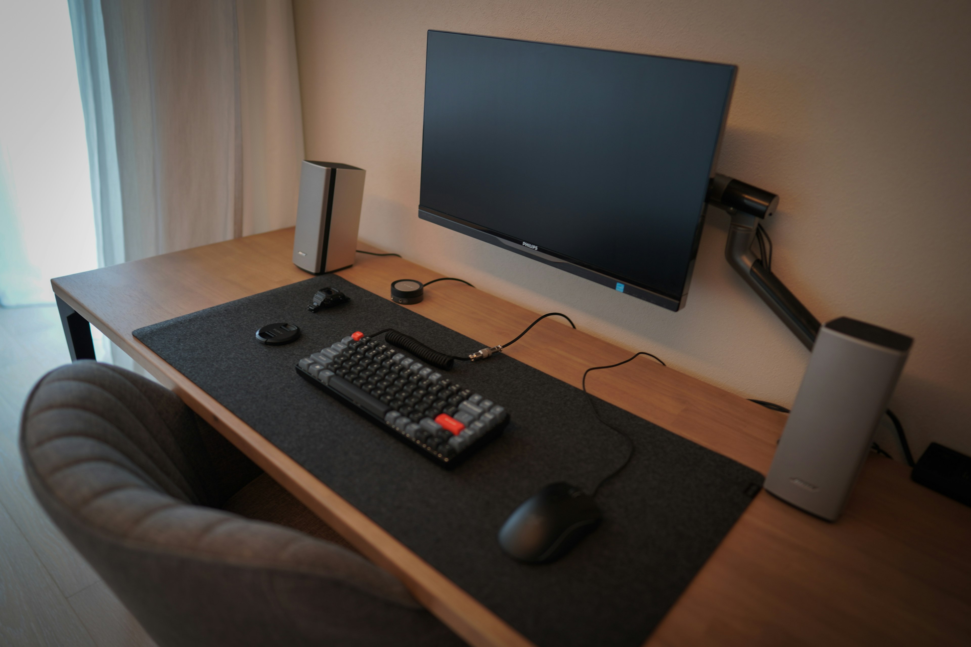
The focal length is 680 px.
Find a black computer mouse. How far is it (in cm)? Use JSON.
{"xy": [549, 524], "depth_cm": 75.9}
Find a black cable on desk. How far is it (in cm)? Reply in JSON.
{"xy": [610, 425], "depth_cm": 97.0}
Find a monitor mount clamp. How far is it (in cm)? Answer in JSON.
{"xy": [749, 263], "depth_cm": 97.3}
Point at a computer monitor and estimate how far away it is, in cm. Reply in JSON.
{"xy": [573, 156], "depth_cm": 101.4}
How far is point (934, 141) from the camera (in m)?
0.840
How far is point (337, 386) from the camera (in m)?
0.968
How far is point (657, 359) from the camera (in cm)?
116.5
